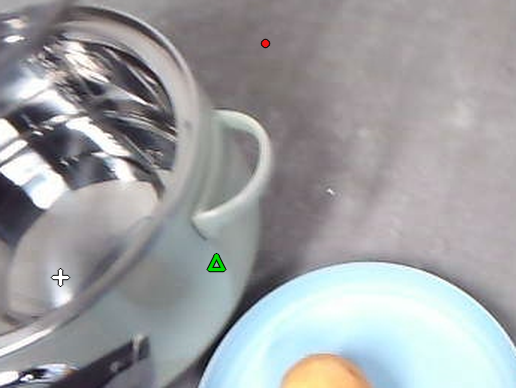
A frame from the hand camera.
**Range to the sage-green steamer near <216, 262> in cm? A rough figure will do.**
40 cm

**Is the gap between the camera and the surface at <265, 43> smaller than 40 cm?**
no

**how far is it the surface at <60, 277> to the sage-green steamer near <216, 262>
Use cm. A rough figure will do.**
16 cm

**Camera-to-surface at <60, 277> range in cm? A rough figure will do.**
51 cm

